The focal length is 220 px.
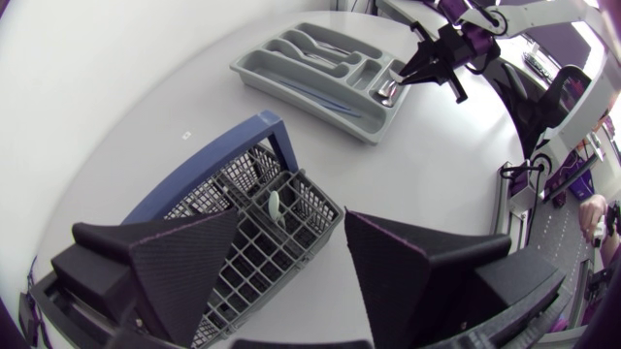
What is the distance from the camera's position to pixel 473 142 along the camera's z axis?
1.254 feet

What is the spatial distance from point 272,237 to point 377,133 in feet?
0.837

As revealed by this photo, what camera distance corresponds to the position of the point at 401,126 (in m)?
0.406

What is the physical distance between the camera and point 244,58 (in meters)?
0.460

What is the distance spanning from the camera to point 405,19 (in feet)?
2.708

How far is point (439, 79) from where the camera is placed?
292 mm

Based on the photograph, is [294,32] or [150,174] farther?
[294,32]

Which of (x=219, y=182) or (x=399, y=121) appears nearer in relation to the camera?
(x=219, y=182)

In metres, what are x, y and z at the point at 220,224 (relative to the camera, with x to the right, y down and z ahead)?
(-0.033, 0.028, 0.084)

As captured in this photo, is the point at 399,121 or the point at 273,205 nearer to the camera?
the point at 273,205

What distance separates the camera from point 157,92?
0.505m

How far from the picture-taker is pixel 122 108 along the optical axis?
1.506 feet

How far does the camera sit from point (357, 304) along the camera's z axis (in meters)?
0.246

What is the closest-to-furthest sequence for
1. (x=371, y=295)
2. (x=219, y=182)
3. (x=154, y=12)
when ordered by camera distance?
(x=371, y=295) → (x=219, y=182) → (x=154, y=12)

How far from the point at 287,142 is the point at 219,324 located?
0.588 ft

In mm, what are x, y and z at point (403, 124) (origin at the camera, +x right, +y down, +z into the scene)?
(206, -68, 408)

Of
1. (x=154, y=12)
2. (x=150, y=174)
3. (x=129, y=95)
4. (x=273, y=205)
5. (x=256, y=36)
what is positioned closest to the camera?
(x=273, y=205)

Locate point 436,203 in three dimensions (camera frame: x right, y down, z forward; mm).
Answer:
(228, 76, 318)

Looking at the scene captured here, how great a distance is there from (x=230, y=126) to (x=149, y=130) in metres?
0.218

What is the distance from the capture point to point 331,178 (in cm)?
35.2

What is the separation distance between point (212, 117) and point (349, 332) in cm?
46.3

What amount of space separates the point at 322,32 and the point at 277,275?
59.4 centimetres

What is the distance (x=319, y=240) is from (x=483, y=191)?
36.4cm
